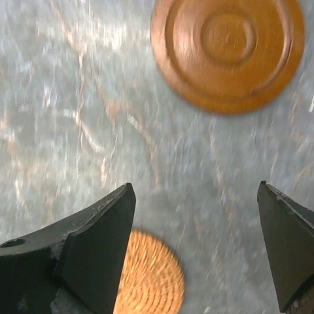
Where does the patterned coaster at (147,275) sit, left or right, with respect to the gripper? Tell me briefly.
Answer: My answer: left.
